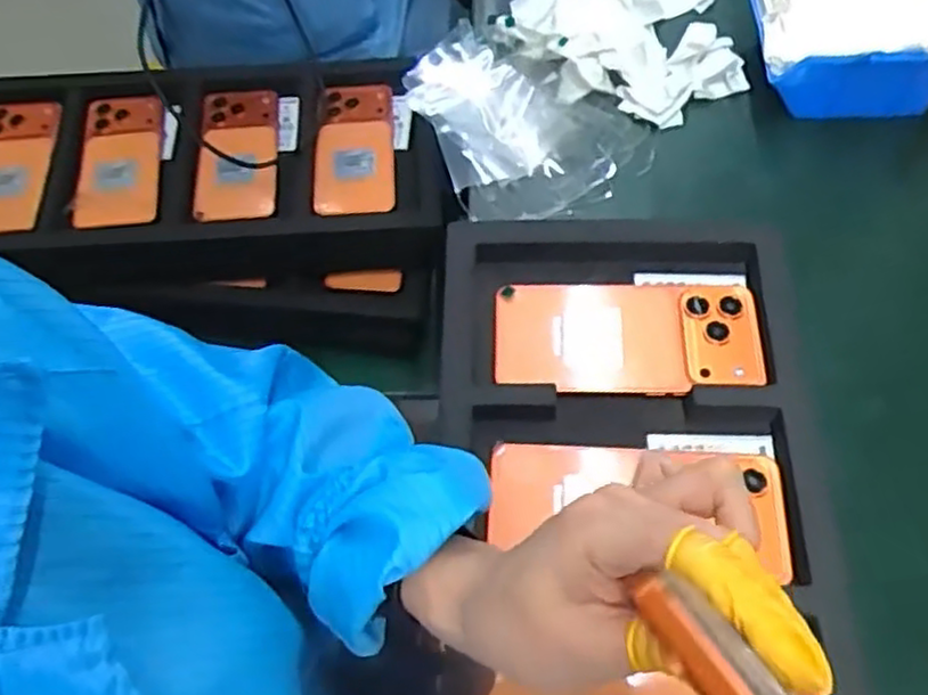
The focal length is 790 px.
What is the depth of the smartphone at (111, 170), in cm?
74.3
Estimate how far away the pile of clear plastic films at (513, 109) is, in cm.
60.0
